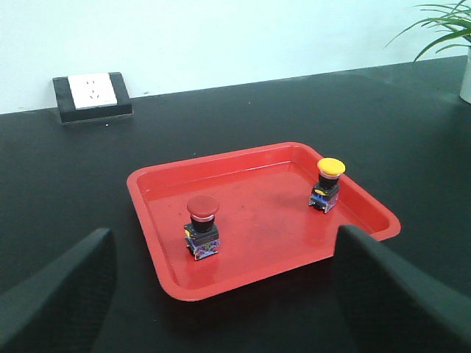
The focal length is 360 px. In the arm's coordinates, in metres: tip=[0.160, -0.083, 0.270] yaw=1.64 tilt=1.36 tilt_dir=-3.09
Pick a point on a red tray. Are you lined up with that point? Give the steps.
Red tray: pixel (241, 282)
Going straight down, the gripper lands: below the image
Offset right in the image ≈ 0.034 m
Offset up in the image ≈ 0.170 m
Image right, in the arm's axes = (cos(yaw), sin(yaw)) = (cos(1.64), sin(1.64)) = (-0.069, 0.998)
Image up, in the arm's axes = (-sin(yaw), cos(yaw)) = (-0.998, -0.069)
Move = offset right × image right + offset up × image up = 0.034 × (-0.069, 0.998) + 0.170 × (-0.998, -0.069) = (-0.172, 0.022) m
Target = tip + move = (0.160, -0.083) + (-0.172, 0.022) = (-0.012, -0.061) m
Length of the move = √((-0.172)² + 0.022²) = 0.173 m
Lined up (within 0.02 m)? 0.173 ≥ 0.02, so no
